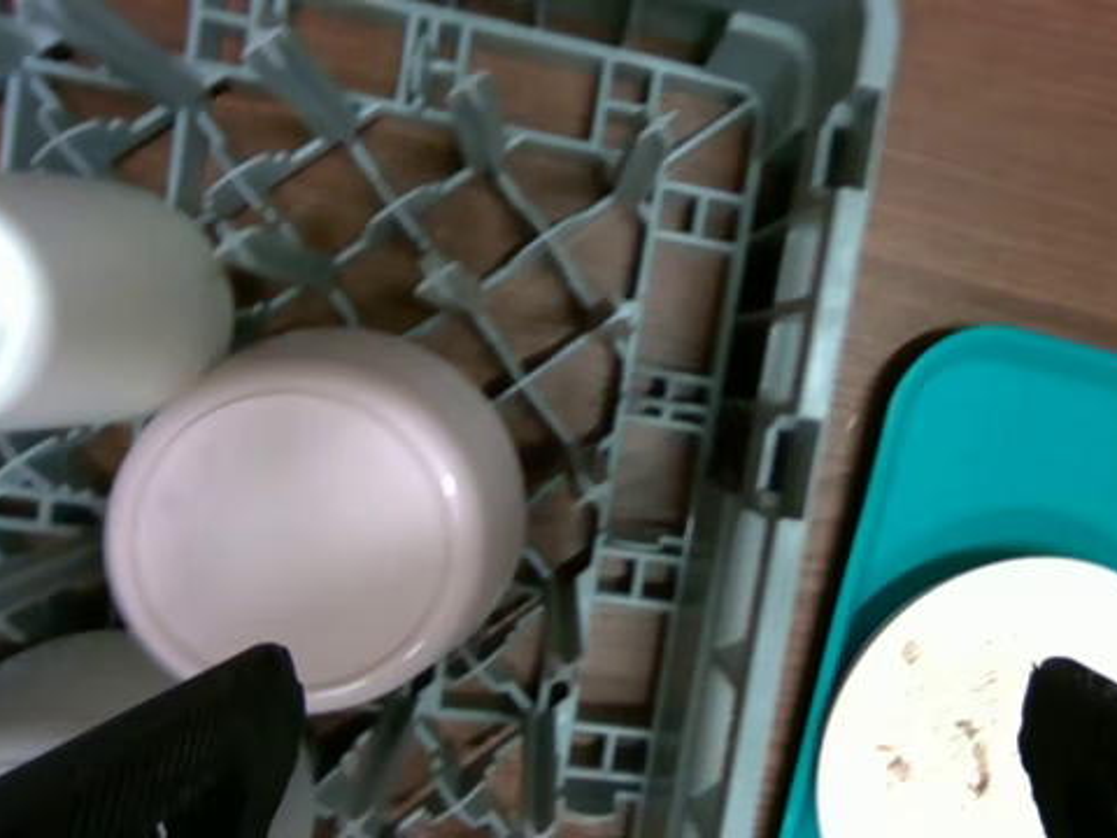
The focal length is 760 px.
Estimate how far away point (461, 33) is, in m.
0.269
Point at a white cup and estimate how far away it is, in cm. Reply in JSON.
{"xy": [75, 301], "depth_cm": 17.2}
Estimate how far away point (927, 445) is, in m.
0.328
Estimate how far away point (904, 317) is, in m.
0.326
